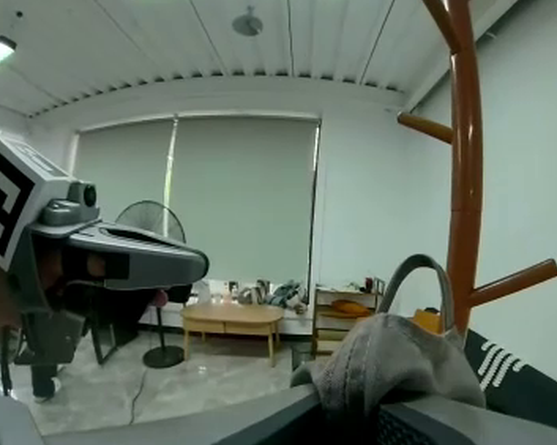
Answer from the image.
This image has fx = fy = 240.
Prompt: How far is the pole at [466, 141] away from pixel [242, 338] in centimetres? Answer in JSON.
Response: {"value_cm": 284}

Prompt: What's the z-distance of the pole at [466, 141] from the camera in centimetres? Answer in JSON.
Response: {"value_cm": 19}

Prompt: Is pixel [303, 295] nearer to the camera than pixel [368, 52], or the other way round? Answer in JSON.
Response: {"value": "pixel [368, 52]"}

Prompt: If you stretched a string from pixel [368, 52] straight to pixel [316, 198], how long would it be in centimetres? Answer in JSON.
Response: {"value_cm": 151}

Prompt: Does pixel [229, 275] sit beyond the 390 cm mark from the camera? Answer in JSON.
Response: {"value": false}

